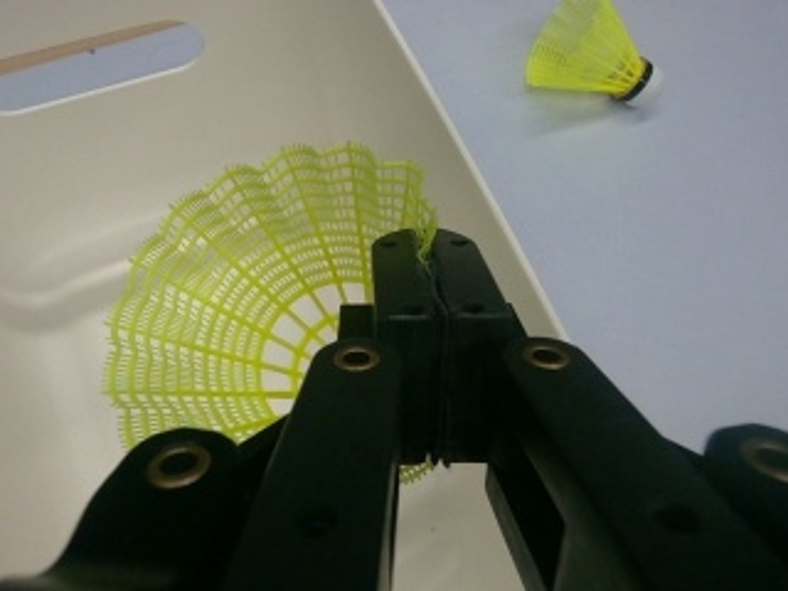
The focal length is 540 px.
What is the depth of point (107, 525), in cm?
5.4
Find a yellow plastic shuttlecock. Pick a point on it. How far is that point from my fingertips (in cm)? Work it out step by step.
Where the fingertips would meet: pixel (405, 272), depth ≈ 10.8 cm
Yellow plastic shuttlecock: pixel (587, 60), depth ≈ 30.6 cm
Forward = object depth - fingertip depth = 30.6 - 10.8 = 19.8 cm
Right of the fingertips ≈ 11.3 cm
Down from the fingertips ≈ -13.1 cm
Straight-line distance = √(forward² + right² + down²) = √(19.8² + 11.3² + (-13.1)²) = 26.3 cm
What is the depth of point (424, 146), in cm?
16.6
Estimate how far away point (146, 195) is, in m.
0.264
